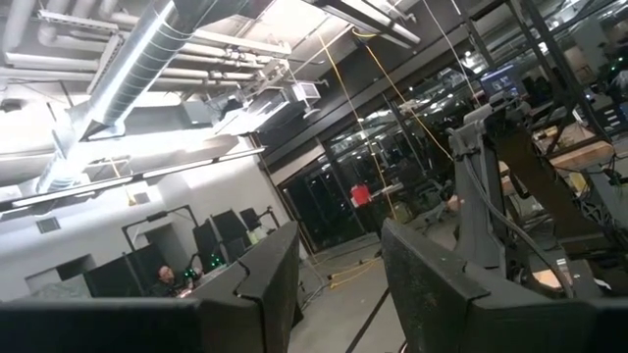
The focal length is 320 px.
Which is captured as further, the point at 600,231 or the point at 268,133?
the point at 268,133

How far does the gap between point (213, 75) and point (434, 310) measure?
390.7cm

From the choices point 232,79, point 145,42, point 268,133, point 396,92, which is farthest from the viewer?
point 268,133

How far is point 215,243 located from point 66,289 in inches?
68.26

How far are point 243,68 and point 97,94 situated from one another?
1651 millimetres

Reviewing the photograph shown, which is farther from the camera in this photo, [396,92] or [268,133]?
[268,133]

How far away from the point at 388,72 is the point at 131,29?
3.269m

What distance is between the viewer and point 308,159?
5.391 meters

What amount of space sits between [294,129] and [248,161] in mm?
961

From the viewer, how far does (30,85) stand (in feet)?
8.857

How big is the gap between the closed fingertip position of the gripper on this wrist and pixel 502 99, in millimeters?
428

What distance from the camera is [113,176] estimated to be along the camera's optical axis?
3.886 m

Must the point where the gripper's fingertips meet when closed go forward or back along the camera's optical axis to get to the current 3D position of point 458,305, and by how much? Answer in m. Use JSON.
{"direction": "back", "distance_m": 0.049}

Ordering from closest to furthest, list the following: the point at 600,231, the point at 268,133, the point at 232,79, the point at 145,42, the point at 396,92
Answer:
the point at 600,231 → the point at 145,42 → the point at 232,79 → the point at 396,92 → the point at 268,133

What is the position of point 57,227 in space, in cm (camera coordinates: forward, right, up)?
(383.5, -315.6, -59.1)

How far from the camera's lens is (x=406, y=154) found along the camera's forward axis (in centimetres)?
460.1

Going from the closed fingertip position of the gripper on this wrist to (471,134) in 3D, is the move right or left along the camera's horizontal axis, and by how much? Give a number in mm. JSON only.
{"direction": "right", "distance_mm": 183}

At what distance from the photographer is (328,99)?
508.8 centimetres

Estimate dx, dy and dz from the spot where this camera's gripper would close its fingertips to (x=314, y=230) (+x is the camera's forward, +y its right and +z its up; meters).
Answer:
(5.451, -0.036, -0.877)

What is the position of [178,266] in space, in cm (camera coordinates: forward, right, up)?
(401.5, -175.0, -110.0)

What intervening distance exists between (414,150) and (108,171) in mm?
4021

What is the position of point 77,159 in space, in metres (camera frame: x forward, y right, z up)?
(3.257, -2.475, 0.210)

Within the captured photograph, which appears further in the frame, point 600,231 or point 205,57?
point 205,57

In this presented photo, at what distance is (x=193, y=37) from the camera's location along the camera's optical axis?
2961 millimetres

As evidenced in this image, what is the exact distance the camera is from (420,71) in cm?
435.3

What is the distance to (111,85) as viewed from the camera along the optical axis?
8.241 ft

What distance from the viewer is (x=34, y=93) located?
2792 mm
